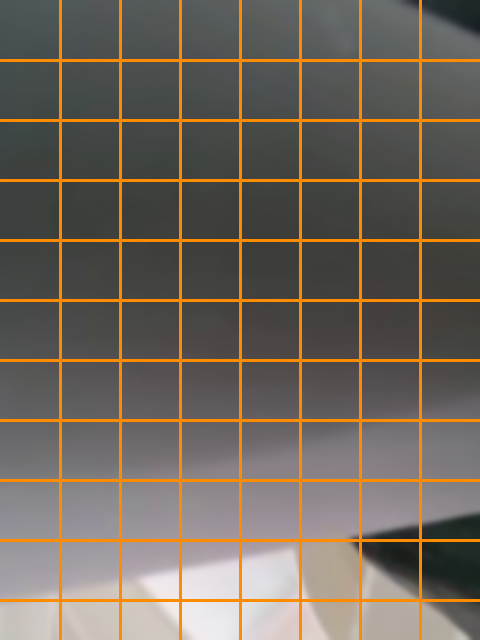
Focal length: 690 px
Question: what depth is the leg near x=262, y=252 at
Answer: 5 centimetres.

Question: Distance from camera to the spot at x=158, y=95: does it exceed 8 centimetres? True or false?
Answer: False.

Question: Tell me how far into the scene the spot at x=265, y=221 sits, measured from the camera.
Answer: 5 centimetres.

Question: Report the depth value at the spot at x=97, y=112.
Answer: 5 centimetres.

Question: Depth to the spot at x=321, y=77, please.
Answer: 6 centimetres.

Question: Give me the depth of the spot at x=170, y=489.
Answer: 5 centimetres.

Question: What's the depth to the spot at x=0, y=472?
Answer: 5 centimetres.

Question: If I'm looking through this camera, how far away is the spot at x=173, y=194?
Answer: 5 centimetres.

